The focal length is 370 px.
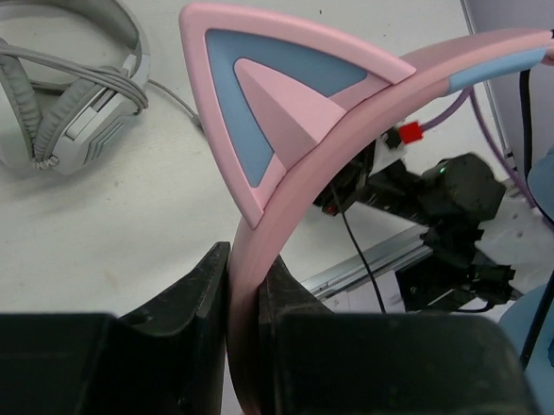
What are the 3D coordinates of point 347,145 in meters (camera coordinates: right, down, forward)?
(0.016, -0.014, 0.087)

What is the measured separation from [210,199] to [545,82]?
2.034ft

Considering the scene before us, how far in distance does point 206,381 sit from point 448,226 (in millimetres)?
407

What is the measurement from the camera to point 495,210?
0.38m

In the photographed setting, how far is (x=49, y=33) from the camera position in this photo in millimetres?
392

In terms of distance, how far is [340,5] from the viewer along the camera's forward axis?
557mm

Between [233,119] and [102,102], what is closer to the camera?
[233,119]

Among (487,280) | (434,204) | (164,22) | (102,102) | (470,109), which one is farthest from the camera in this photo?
(470,109)

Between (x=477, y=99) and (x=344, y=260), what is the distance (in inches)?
15.93

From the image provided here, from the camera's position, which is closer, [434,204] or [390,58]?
[390,58]

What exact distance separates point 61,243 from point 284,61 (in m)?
0.40

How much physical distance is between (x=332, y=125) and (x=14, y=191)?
0.41 metres

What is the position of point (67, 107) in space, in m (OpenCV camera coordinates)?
(-0.181, -0.087, 0.311)

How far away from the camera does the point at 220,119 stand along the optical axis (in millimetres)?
84

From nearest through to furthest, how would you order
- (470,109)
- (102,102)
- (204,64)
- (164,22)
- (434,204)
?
(204,64)
(102,102)
(434,204)
(164,22)
(470,109)

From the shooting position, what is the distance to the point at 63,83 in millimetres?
396

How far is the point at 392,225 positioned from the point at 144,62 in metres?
0.42

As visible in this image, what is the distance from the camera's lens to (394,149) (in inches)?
15.20

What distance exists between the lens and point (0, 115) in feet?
0.97

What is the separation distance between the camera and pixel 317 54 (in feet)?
0.27

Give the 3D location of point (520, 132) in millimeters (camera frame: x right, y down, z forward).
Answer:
(462, -142, 719)

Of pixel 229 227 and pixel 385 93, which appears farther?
pixel 229 227

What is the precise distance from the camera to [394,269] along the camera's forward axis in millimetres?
577
